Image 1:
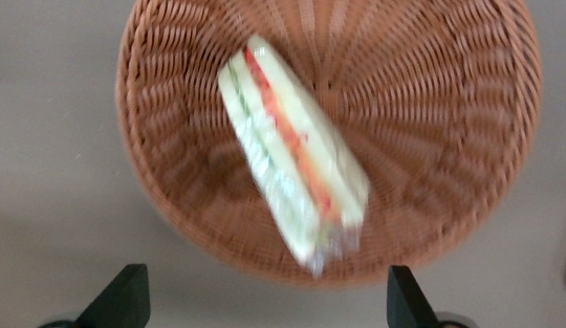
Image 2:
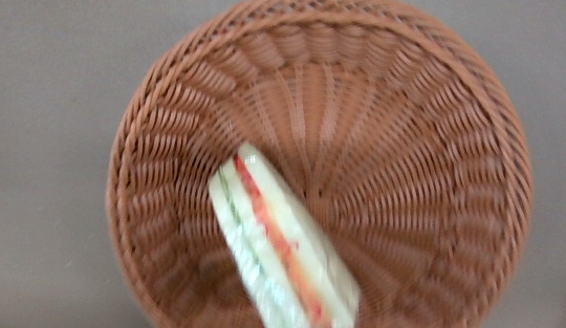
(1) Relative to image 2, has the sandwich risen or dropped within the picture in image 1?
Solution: Risen.
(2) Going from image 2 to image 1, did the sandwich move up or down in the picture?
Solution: Up.
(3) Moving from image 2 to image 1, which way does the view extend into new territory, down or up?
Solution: Down.
